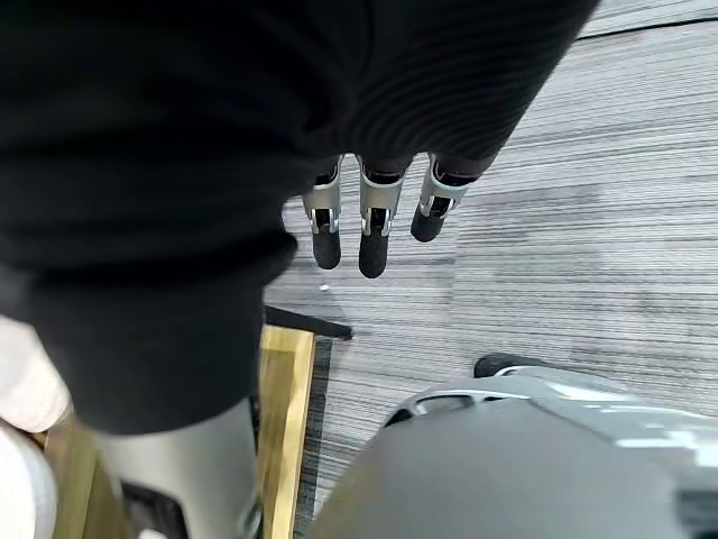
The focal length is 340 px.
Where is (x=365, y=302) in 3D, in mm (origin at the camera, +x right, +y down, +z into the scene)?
(31, 36, 634)

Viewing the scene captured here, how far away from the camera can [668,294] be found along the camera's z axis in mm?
443

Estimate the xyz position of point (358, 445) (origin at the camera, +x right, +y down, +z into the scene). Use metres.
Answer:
(0.017, 0.281, 0.589)

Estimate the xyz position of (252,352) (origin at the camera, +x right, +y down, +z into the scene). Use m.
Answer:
(-0.018, 0.013, 0.065)

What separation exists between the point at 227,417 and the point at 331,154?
0.054 metres

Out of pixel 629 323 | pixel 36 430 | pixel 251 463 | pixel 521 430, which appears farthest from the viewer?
pixel 629 323

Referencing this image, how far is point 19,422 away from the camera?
0.225 meters

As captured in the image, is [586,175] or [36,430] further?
[586,175]

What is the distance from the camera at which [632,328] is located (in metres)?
0.453

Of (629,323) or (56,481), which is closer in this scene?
(56,481)

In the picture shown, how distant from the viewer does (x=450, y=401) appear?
0.158 m

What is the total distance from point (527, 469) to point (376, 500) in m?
0.045

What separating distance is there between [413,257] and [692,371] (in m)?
0.402

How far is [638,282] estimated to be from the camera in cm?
46.0

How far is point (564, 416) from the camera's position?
0.163m

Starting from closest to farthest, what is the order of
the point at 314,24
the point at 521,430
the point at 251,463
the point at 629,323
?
the point at 314,24 → the point at 251,463 → the point at 521,430 → the point at 629,323

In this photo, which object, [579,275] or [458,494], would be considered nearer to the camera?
[458,494]

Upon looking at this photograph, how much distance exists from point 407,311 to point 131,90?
0.576m

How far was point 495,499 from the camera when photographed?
0.087 meters

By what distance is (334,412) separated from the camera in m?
0.620

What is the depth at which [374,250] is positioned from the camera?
169 millimetres

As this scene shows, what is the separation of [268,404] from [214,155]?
56.3cm

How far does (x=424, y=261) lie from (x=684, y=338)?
1.181 ft
